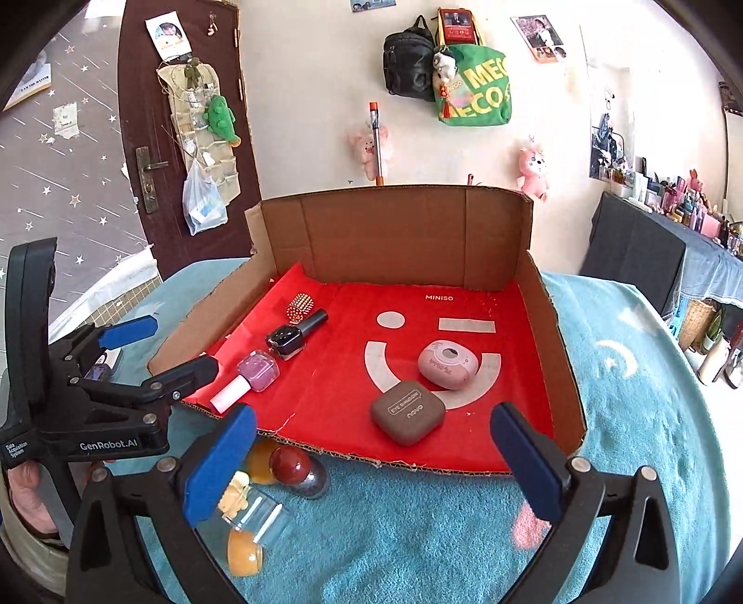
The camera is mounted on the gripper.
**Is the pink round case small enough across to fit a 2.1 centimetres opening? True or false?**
False

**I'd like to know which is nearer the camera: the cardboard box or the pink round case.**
pink round case

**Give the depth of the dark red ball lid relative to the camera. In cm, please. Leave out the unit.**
15.1

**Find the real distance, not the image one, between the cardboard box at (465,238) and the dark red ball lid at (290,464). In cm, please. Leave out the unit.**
30.0

